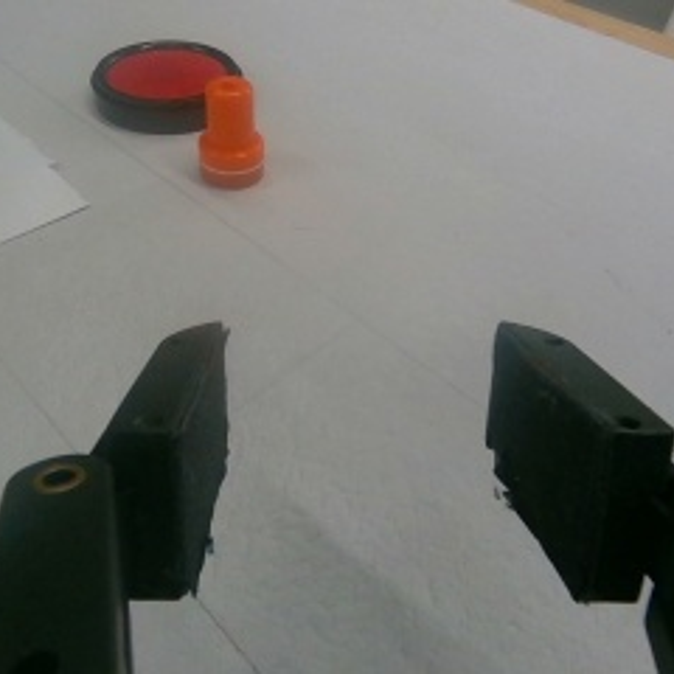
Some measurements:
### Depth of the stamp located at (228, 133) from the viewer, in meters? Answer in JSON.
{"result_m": 0.229}

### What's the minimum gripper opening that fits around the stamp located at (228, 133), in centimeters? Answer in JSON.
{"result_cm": 2.0}

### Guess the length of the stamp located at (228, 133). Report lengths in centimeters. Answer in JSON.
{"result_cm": 4.0}

